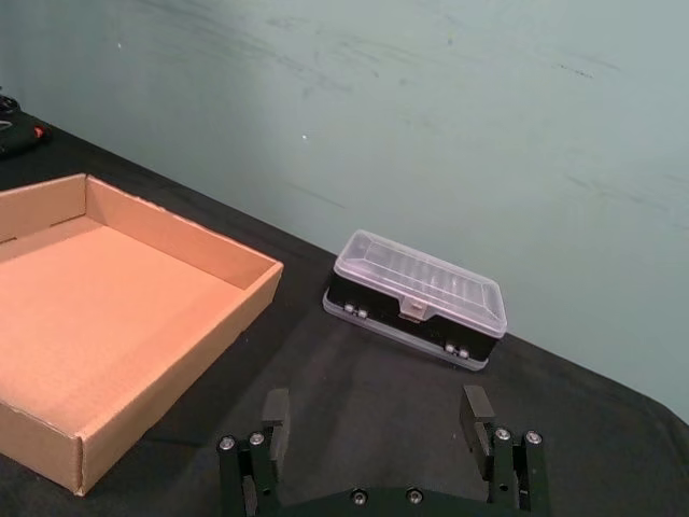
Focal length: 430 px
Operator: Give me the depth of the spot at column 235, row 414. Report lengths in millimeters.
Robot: 258 millimetres
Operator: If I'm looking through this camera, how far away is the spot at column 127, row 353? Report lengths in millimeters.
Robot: 268 millimetres
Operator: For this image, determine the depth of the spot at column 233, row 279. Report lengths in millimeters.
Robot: 369 millimetres
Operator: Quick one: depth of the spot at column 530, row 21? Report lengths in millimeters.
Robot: 557 millimetres
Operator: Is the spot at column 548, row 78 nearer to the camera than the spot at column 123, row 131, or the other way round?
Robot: the spot at column 548, row 78
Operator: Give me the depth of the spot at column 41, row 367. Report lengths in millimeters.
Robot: 241 millimetres
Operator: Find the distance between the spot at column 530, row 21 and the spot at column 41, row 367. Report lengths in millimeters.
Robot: 648 millimetres
